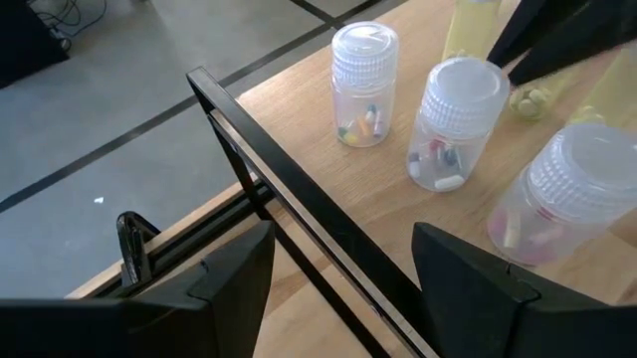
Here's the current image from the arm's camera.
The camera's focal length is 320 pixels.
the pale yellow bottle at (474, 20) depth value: 18.2 centimetres
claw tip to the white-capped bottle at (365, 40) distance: 9.6 centimetres
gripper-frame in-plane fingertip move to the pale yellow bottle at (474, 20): right by 7.7 centimetres, up by 8.0 centimetres
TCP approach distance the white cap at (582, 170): 0.6 centimetres
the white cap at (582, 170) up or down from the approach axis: up
